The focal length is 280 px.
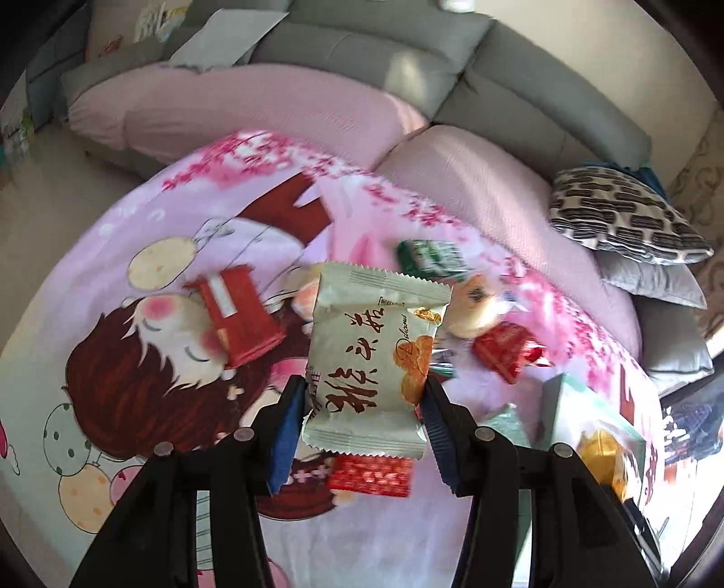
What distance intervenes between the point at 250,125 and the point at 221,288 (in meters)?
0.398

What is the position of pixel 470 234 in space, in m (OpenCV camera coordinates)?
(0.148, -0.103, 0.343)

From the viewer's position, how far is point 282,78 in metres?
0.531

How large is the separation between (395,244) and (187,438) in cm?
25.7

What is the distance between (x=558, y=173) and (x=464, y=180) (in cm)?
40.2

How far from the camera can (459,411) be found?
3.51 inches

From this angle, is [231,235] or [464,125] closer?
[231,235]

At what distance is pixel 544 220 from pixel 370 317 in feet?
1.672

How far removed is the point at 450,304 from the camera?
23.5 cm

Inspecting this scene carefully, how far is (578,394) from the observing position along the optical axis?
0.237 metres

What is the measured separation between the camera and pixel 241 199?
0.801 feet

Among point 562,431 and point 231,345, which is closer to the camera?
point 231,345

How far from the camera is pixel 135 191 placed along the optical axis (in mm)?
208

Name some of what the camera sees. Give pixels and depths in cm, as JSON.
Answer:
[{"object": "red box-shaped packet", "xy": [240, 312], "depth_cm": 17.6}, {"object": "small green sachet", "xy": [502, 421], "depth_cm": 19.2}, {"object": "cartoon-print cloth", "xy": [136, 362], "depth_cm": 15.0}, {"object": "pale green snack packet", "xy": [376, 358], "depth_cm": 11.2}]

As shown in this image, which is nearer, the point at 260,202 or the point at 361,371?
the point at 361,371

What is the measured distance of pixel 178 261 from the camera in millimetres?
191

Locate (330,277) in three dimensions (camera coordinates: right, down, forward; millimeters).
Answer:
(-14, -16, 130)

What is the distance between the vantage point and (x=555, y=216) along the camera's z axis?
437mm
